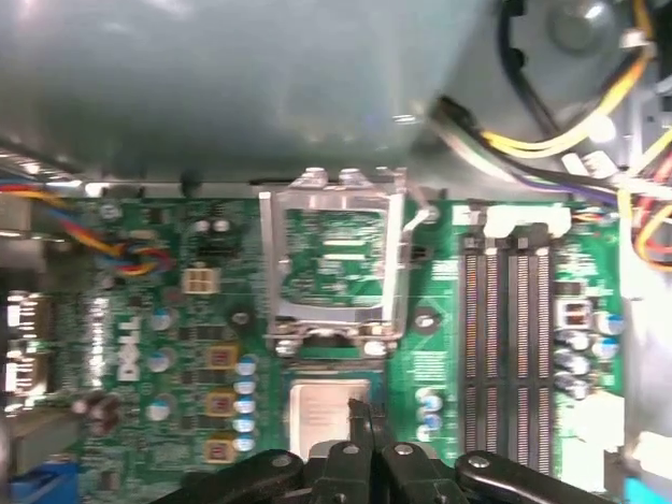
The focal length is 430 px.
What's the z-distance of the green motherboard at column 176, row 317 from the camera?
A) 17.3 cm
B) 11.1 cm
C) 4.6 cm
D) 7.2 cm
A)
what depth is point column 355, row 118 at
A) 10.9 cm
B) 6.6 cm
A)
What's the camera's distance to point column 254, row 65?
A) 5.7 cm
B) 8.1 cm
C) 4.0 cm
B)
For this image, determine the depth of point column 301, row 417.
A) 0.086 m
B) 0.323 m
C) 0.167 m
C)
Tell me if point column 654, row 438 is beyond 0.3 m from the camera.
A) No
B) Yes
A)
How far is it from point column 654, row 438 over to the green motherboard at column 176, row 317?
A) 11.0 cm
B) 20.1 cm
B)
